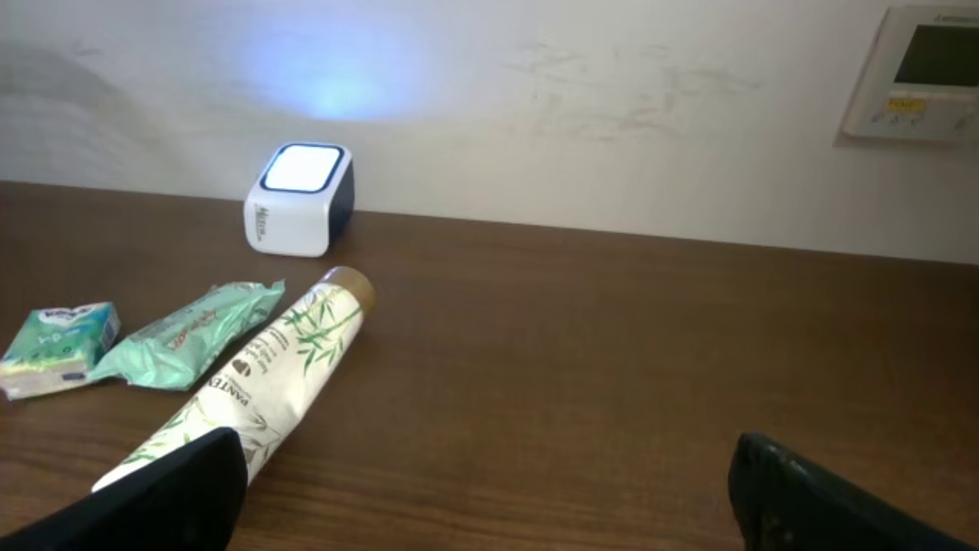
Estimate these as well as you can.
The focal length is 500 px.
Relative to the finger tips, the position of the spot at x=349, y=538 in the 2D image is lower.
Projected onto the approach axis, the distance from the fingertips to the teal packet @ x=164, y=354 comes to 8 inches.
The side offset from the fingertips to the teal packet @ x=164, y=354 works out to 8 inches left.
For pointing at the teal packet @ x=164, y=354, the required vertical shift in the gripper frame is down.
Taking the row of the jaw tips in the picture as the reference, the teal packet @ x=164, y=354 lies above it.
